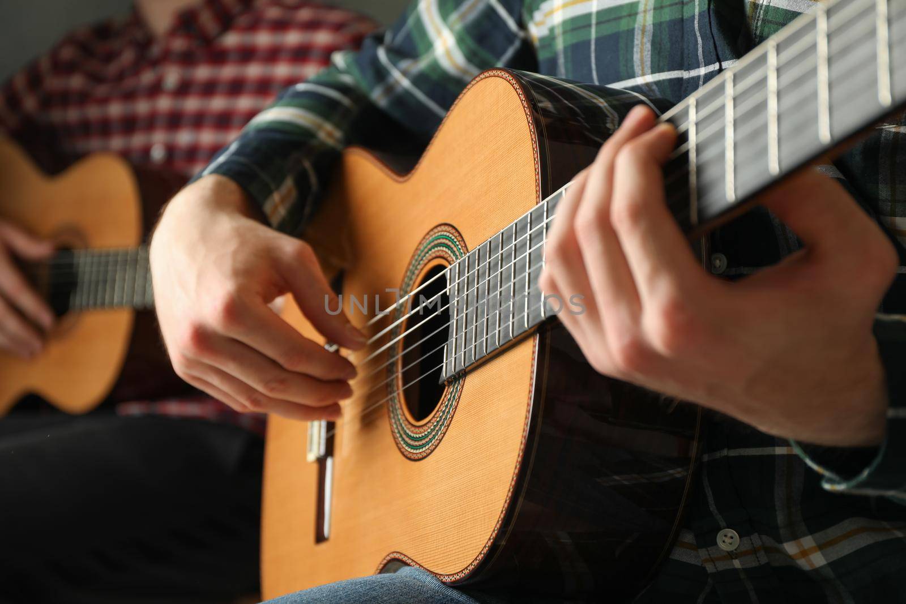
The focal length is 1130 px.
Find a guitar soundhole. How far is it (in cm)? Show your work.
Location: (426, 346)
Endpoints: (417, 420), (435, 266)
Span in pixels = sqrt((435 - 417)^2 + (420 - 266)^2) = 155 px
Actual span: about 8.8 cm
Depth = focal length * actual span / span in pixels = 1130 * 8.8 / 155 = 64.2 cm
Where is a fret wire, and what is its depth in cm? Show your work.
Location: (823, 77)
Endpoints: (821, 4), (824, 142)
Span in pixels = sqrt((824 - 821)^2 + (142 - 4)^2) = 138 px
Actual span: about 4.8 cm
Depth = focal length * actual span / span in pixels = 1130 * 4.8 / 138 = 39.3 cm
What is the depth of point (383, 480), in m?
0.642
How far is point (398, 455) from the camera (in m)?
0.631
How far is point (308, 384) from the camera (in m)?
0.679
